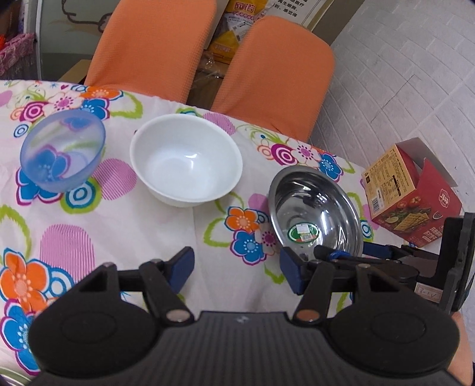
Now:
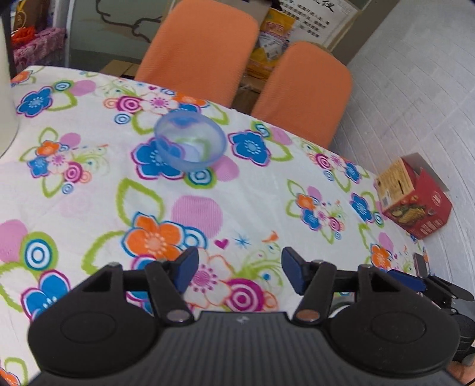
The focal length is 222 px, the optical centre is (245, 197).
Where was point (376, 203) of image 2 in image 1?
[364, 208]
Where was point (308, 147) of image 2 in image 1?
[262, 136]
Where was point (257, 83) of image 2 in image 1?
[225, 69]
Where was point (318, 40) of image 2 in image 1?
[296, 19]
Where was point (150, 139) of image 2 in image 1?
[36, 151]
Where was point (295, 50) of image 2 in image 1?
[262, 26]
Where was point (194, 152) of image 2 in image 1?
[81, 161]
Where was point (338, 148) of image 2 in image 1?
[323, 138]
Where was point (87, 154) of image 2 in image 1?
out of view
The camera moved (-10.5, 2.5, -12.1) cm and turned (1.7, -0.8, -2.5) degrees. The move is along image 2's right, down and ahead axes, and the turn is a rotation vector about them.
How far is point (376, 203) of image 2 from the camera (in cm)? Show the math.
Same point in image 1: (364, 208)
Lens distortion: too large to triangulate
Estimated depth ≈ 49.8 cm
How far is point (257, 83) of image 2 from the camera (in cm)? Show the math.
Same point in image 1: (225, 69)
Lens distortion: too large to triangulate
Estimated depth ≈ 104.0 cm
